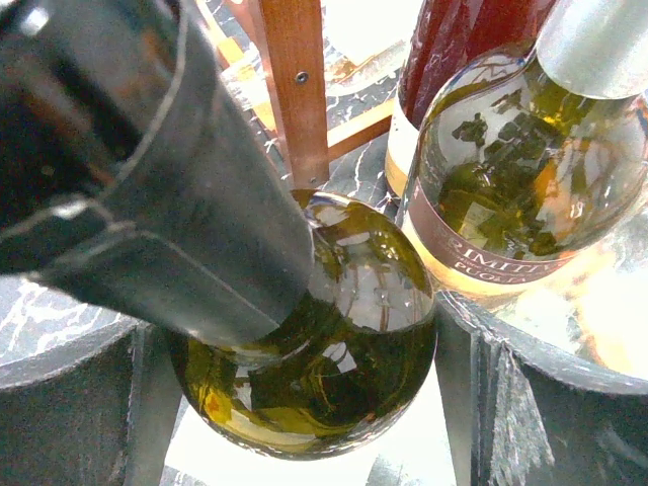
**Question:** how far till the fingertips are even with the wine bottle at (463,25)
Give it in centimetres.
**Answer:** 11.0

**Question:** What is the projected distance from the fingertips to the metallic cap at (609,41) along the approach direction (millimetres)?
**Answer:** 9

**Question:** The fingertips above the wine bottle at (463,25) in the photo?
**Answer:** No

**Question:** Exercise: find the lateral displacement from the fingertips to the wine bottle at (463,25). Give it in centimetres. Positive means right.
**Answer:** 6.2

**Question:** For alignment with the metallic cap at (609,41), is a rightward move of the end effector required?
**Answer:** Yes

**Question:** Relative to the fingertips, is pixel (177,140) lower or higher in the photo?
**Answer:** Higher

